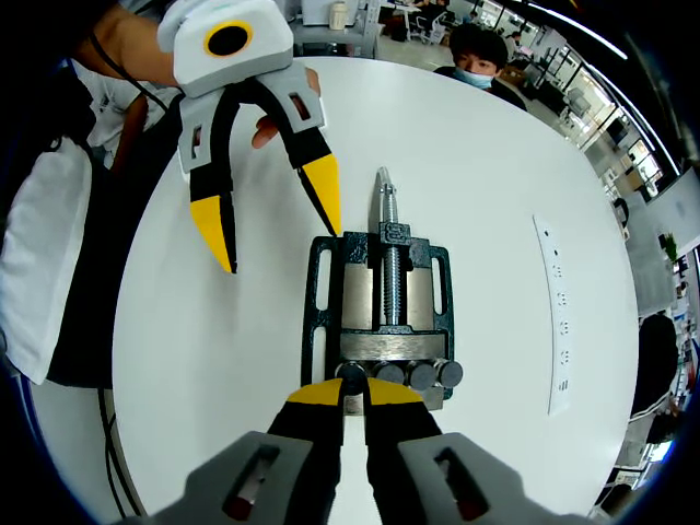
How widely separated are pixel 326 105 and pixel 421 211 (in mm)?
237

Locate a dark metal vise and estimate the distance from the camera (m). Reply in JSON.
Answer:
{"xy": [382, 294], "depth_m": 0.179}

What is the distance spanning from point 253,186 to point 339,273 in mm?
145

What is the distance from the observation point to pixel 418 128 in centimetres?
30.0

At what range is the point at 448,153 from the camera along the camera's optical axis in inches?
11.31

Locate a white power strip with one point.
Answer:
[555,328]

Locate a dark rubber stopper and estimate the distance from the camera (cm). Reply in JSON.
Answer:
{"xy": [388, 373], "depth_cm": 13.3}

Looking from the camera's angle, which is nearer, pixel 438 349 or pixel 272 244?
pixel 438 349

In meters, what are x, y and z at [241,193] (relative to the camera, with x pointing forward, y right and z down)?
(0.233, -0.129, -0.089)

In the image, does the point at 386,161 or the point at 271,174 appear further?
the point at 386,161

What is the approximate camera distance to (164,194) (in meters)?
0.23

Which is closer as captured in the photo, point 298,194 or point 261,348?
point 261,348

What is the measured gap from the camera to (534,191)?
0.29 meters

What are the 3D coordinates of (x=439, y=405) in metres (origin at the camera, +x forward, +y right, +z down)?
(0.143, 0.064, 0.101)

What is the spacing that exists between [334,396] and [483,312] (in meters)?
0.20

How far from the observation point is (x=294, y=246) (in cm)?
21.8

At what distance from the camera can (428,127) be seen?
0.30 metres

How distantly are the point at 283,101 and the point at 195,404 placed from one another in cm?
26.6

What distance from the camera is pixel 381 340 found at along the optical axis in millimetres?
156

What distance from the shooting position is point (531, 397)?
0.19 meters
